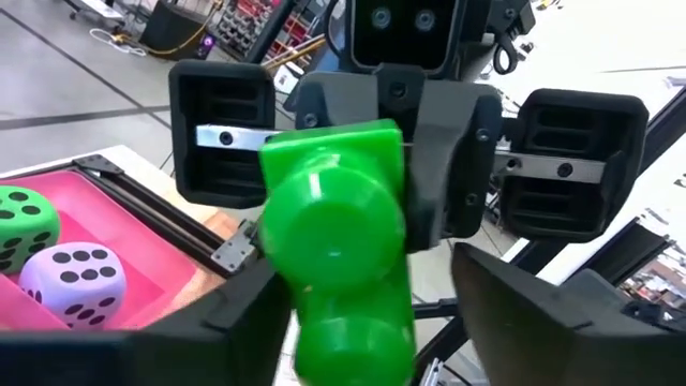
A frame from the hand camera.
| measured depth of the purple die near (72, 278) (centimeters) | 37.6 |
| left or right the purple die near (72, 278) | left |
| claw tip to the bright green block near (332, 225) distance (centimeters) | 4.7 |
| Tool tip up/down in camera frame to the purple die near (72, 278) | down |
